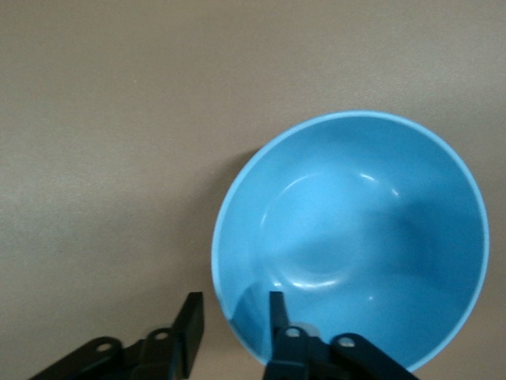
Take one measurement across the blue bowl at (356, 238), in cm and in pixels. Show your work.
True size ≈ 13.6 cm
Edge pixels: (213, 231), (488, 246)
Apparent size = √((488 − 213)² + (246 − 231)²) = 275 px
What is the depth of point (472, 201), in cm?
14.9
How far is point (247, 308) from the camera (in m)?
0.159
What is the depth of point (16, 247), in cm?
18.1
